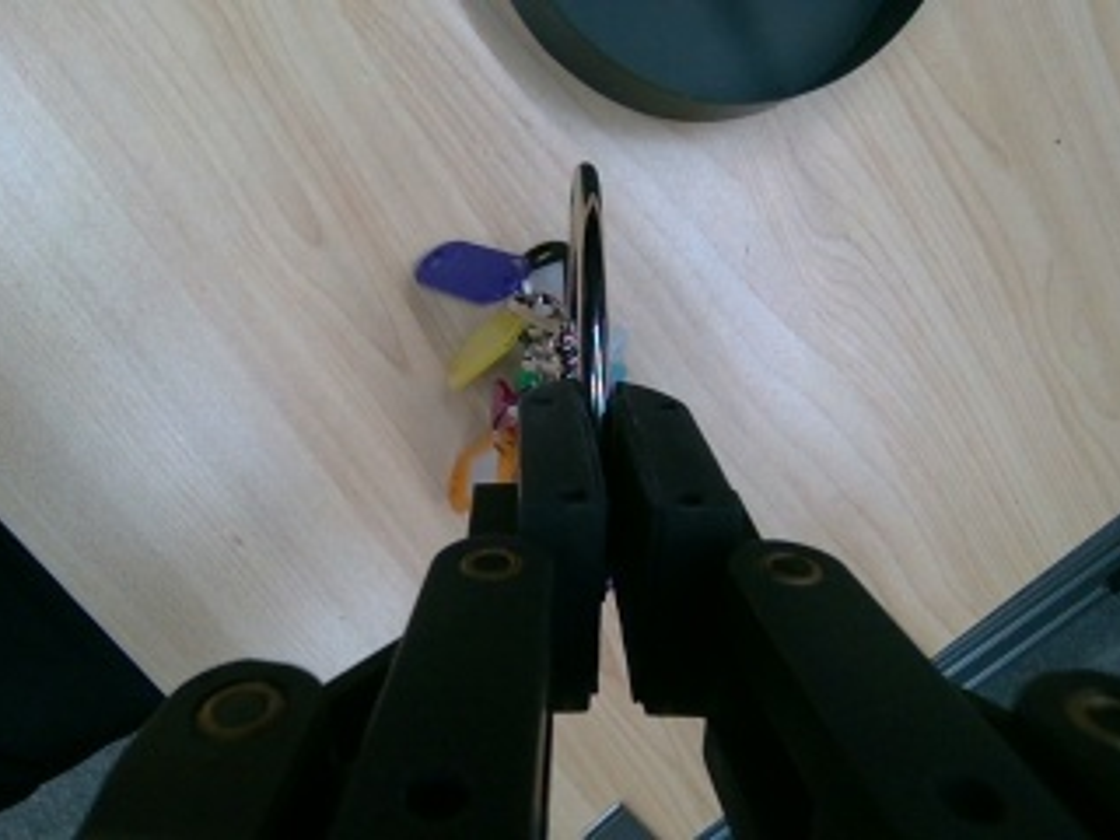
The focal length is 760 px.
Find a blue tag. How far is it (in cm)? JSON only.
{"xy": [467, 271], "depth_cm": 25.2}
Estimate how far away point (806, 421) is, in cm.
29.1
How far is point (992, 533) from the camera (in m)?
0.319
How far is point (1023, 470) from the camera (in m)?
0.316
